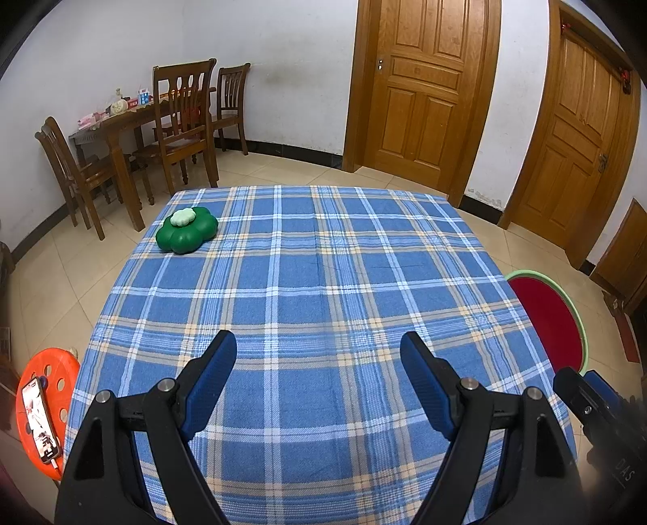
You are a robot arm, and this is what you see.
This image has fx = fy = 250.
Question: I want the one farther from the camera, pixel (x=152, y=372) or pixel (x=341, y=145).
Answer: pixel (x=341, y=145)

Question: Pixel (x=365, y=396) closer than pixel (x=293, y=175)? Reply YES or NO.
Answer: YES

Question: Pixel (x=200, y=125): more than 6 feet from the lens or not? Reply YES or NO.
Answer: NO

Question: From the camera, how far is pixel (x=513, y=127)?
Answer: around 3.5 feet

Question: Give me the range from the camera to pixel (x=155, y=201).
Answer: around 4.9 feet

